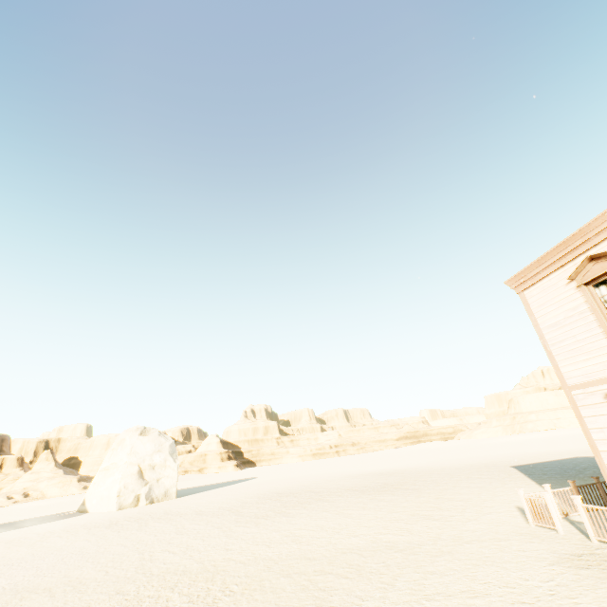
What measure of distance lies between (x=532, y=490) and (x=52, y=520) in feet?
112

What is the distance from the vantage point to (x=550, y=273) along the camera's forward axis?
8.52 m

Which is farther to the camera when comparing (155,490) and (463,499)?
(155,490)

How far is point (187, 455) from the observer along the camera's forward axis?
7525 cm

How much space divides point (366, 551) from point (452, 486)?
12367 millimetres

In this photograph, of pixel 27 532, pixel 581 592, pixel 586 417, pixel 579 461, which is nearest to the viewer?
pixel 581 592

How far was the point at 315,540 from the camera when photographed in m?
10.8

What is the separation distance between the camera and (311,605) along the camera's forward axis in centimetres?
630

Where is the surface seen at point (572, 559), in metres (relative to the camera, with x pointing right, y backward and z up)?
(6.19, -6.99, -5.89)

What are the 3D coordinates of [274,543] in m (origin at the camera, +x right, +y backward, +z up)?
(-1.04, -10.92, -8.65)

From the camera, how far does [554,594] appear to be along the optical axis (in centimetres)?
566

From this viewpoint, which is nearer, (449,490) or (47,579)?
(47,579)

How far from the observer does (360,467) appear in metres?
42.0

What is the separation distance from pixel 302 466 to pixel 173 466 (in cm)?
3875

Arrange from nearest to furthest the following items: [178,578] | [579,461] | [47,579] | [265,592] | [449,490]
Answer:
[265,592], [178,578], [47,579], [449,490], [579,461]

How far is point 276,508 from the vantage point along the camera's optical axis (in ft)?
58.5

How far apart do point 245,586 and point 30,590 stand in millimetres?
7091

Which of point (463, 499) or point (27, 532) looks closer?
point (463, 499)

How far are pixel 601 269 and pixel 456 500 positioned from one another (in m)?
12.5

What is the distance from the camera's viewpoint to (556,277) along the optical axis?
8.37m

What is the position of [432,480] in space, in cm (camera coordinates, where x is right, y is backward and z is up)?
(922, -2177, -1269)

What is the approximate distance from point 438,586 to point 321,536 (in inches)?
228

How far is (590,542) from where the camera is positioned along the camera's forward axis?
25.5 feet
